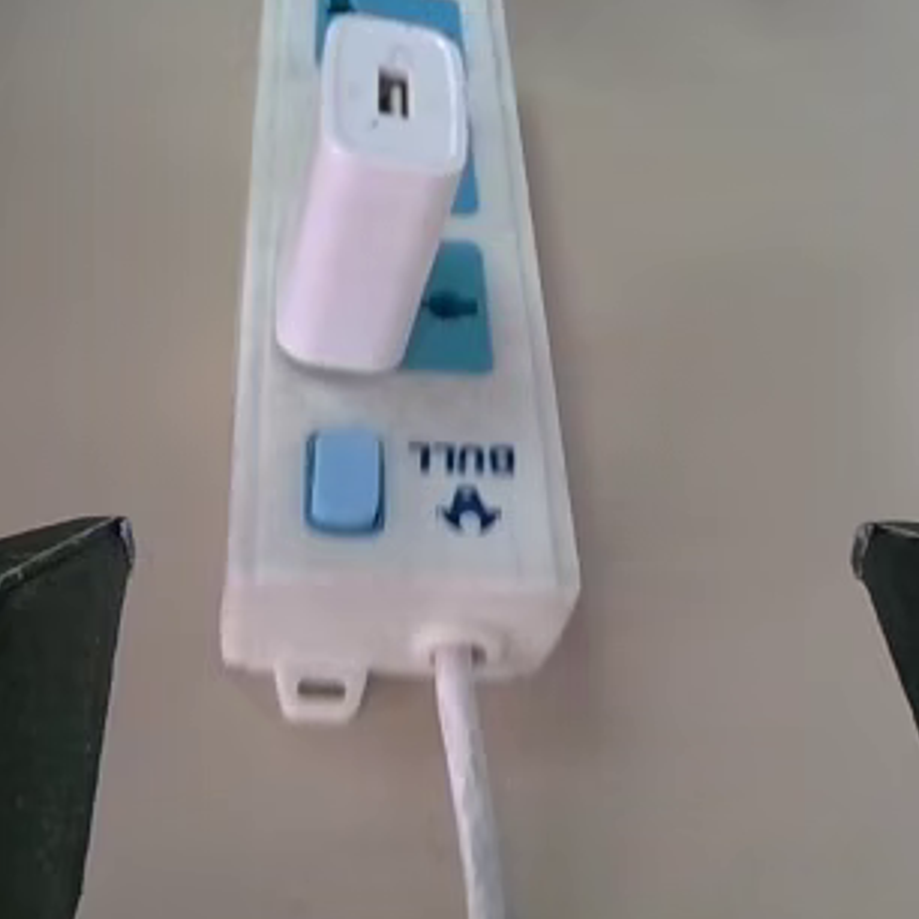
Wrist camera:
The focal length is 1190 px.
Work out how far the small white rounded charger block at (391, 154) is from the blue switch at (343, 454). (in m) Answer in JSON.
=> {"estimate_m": 0.047}
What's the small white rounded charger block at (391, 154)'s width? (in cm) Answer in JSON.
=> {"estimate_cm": 2.1}
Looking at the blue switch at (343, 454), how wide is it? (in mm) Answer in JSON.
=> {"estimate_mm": 12}
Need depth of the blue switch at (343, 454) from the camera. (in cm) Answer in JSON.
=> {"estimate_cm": 18.5}
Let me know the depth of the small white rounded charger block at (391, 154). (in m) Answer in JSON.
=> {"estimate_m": 0.169}
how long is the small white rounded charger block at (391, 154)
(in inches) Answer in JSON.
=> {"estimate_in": 2.2}
